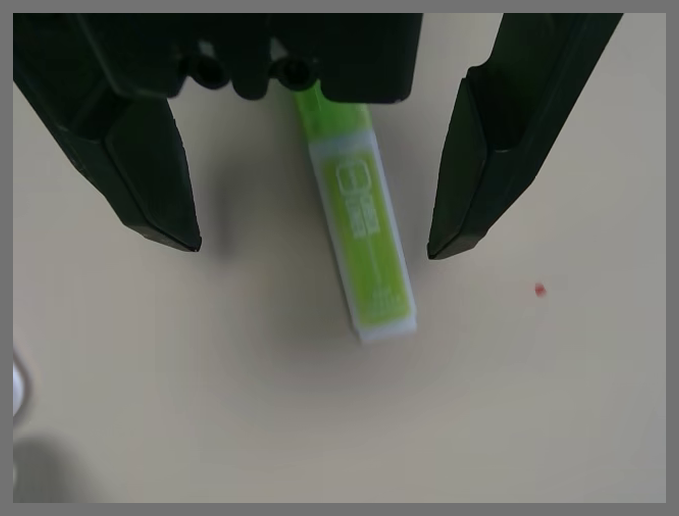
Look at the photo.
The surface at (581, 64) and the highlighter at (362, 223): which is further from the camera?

The highlighter at (362, 223)

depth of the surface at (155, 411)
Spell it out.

One hundred fifty-eight millimetres

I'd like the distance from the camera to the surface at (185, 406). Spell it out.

One hundred sixty millimetres

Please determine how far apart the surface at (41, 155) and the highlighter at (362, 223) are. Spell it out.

One hundred twenty millimetres

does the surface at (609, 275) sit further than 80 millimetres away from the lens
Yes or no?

Yes

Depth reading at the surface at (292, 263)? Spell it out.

One hundred sixty-one millimetres

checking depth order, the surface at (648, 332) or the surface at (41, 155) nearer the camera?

The surface at (41, 155)

